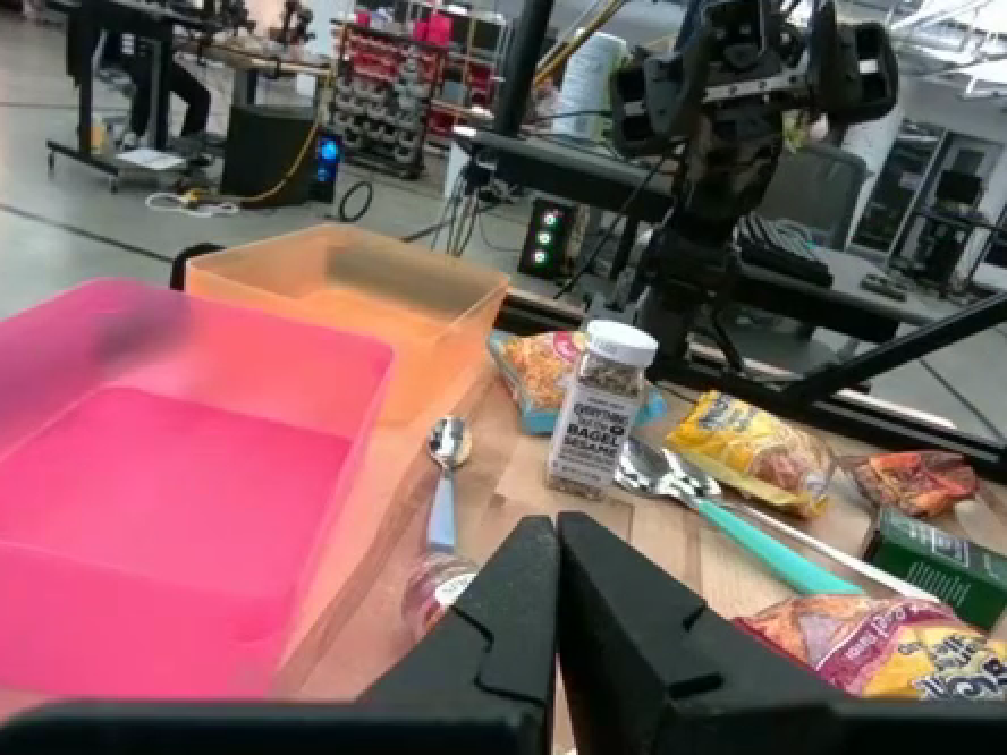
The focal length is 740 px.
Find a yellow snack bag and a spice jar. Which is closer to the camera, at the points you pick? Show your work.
Yellow snack bag: at (769, 461), depth ≈ 52.2 cm
Spice jar: at (608, 384), depth ≈ 44.8 cm
Depths: 44.8 < 52.2
Closer to the camera: spice jar
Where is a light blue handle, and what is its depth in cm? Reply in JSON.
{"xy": [806, 577], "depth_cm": 43.0}
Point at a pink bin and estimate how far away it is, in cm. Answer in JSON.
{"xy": [44, 509], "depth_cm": 34.4}
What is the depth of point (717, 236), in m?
0.67
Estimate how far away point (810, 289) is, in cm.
113.8
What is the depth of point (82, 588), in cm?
22.6
